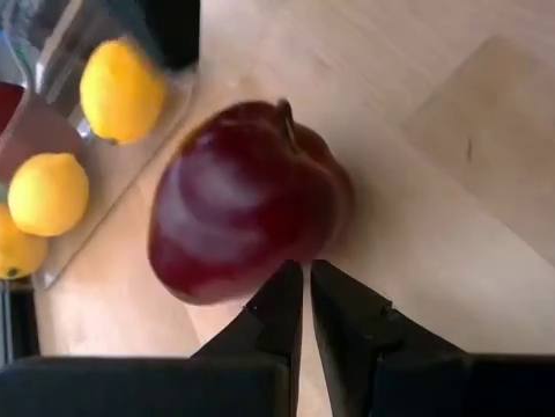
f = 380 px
Prompt: Estimate the camera's range to the spot at <258, 126>. Answer in metres. Number only.
Response: 0.124

Prompt: Based on this photo, what's the distance between the spot at <35, 211> and the spot at <258, 126> in metres? Number only.
Response: 0.220

Prompt: How far does the spot at <241, 112> sit from the spot at <108, 309> in metres? Number only.
Response: 0.187

Prompt: Could you estimate how far the spot at <35, 211> is from the camera in metres? Number only.
Response: 0.265

